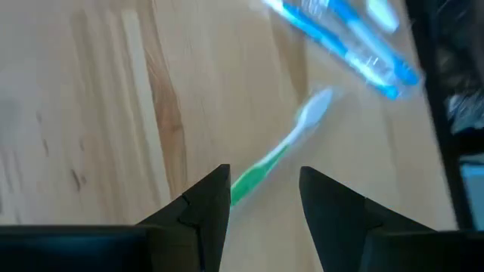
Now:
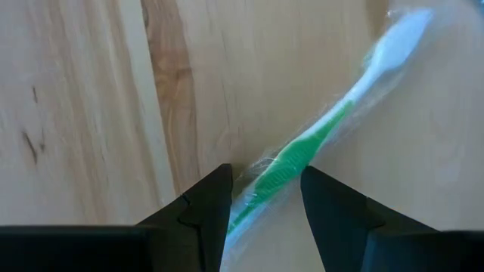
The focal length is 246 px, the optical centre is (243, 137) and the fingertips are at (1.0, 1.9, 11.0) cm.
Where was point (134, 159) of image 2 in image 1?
[144, 185]
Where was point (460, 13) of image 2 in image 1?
[352, 90]
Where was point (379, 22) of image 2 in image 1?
[302, 94]
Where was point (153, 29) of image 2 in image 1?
[158, 103]
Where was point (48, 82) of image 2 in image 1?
[90, 136]
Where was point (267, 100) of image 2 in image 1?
[231, 144]
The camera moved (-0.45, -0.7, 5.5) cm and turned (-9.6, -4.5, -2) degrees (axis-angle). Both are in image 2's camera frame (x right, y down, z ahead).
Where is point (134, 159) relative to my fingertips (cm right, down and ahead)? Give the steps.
Match in image 1: (144, 185)
Lens distortion: small
Without the rotation = (144, 185) rotated by (9.6, 4.5, 2) degrees = (166, 139)
Shift in x = 166 - 134 = 32 px
Pixels from centre = 166 - 243 = -77 px
Depth = (focal length · move right - pixels from centre · move ahead) / shift = (246 · (-0.45) - (-77) · 5.5) / 32 = (-110.7 - (-423.5)) / 32 = 312.8 / 32 = 9.8 cm
Right of the camera = (x - centre x) · depth / focal length = (134 - 243) · 9.8 / 246 = -4.3 cm
Down from the camera = (y - centre y) · depth / focal length = (159 - 137) · 9.8 / 246 = 0.9 cm
Offset = (right, down, depth) - fingertips = (-4.3, 0.9, 9.8) - (1.0, 1.9, 11.0) = (-5.3, -1.0, -1.2) cm
Is that point where the fingertips would close? no
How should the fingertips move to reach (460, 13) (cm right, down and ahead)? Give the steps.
Match in image 1: (352, 90)
Lens distortion: small
Without the rotation = (352, 90) rotated by (9.6, 4.5, 2) degrees = (385, 47)
Shift in x = 385 - 460 = -75 px
Pixels from centre = 385 - 243 = 142 px
Depth = (focal length · move right - pixels from centre · move ahead) / shift = (246 · (-0.45) - 142 · 5.5) / (-75) = (-110.7 - 781) / (-75) = -891.7 / (-75) = 11.9 cm
Right of the camera = (x - centre x) · depth / focal length = (460 - 243) · 11.9 / 246 = 10.5 cm
Down from the camera = (y - centre y) · depth / focal length = (13 - 137) · 11.9 / 246 = -6.0 cm
Offset = (right, down, depth) - fingertips = (10.5, -6.0, 11.9) - (1.0, 1.9, 11.0) = (9.5, -7.9, 0.9) cm
Is that point where the fingertips would close? no
